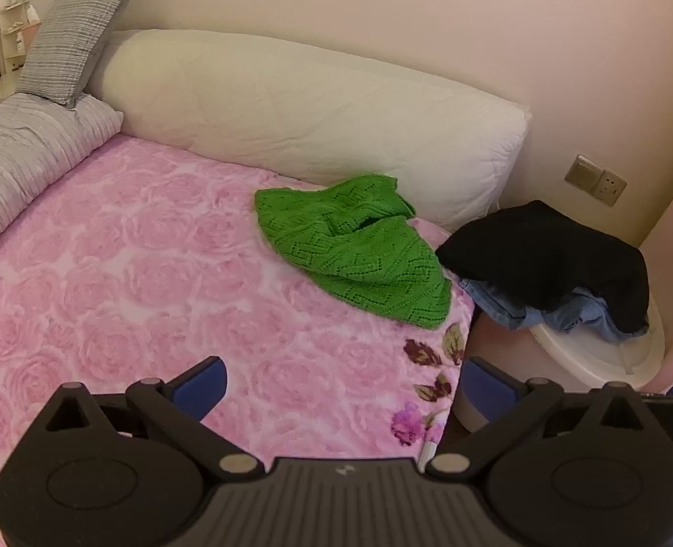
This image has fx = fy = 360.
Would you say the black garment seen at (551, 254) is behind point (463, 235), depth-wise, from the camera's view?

nope

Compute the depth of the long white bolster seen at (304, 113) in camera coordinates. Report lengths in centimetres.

65.7 cm

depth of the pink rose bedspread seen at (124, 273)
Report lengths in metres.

0.538 m

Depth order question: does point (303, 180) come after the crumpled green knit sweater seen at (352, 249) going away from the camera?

yep

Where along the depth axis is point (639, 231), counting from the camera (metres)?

0.724 m

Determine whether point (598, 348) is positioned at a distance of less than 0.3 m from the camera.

nope

